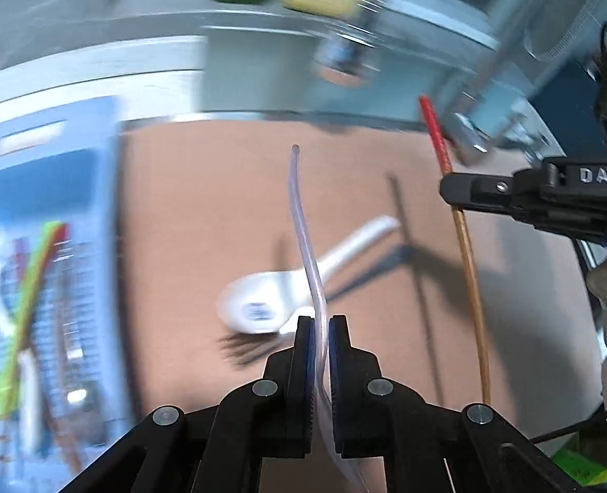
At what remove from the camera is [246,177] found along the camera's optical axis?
10.79 inches

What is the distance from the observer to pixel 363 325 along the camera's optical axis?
0.776ft

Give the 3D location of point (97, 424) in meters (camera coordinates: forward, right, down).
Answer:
(0.166, -0.147, 0.125)

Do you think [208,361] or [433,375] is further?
[433,375]

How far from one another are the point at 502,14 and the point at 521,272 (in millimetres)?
624

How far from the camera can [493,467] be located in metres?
0.04

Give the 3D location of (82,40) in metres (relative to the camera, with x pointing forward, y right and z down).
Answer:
(0.270, -0.287, -0.258)

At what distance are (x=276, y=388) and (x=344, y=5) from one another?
47.1 cm

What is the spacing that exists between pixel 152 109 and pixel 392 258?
31.0cm

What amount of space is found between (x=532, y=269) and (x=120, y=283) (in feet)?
1.39

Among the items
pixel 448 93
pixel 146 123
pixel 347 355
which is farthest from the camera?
pixel 448 93

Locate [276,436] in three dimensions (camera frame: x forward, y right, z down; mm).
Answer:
(66, -7, 45)

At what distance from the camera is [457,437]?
6.0 centimetres

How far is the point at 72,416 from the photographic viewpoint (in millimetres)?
162

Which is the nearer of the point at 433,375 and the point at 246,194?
the point at 433,375

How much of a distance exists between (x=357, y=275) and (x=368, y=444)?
0.19m

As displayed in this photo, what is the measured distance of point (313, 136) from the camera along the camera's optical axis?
0.31 m

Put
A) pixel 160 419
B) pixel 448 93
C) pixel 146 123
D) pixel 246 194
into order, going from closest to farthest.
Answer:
pixel 160 419 → pixel 246 194 → pixel 146 123 → pixel 448 93

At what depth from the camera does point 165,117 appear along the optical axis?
318 millimetres

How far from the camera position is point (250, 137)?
0.972ft

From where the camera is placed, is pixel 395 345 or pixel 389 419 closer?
pixel 389 419

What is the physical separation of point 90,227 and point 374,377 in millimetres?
265

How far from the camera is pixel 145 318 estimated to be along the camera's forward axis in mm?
208
